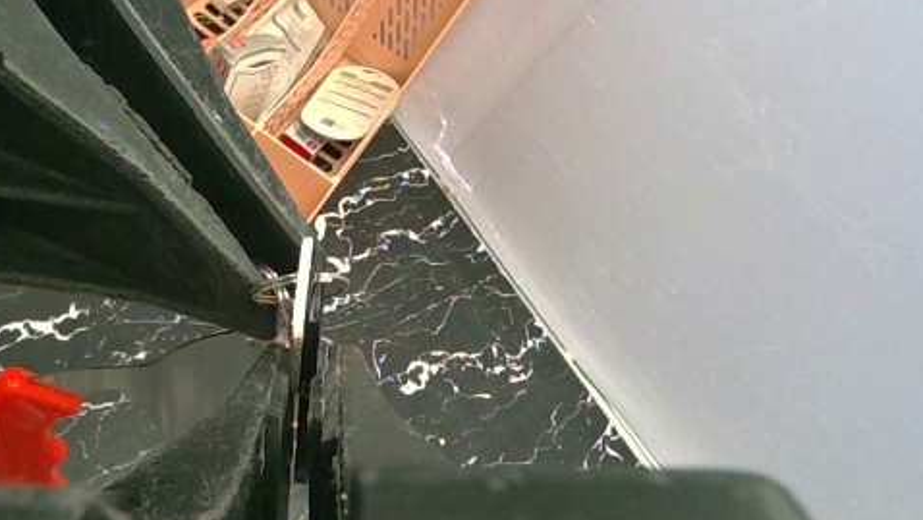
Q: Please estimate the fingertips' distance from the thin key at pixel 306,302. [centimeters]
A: 1.7
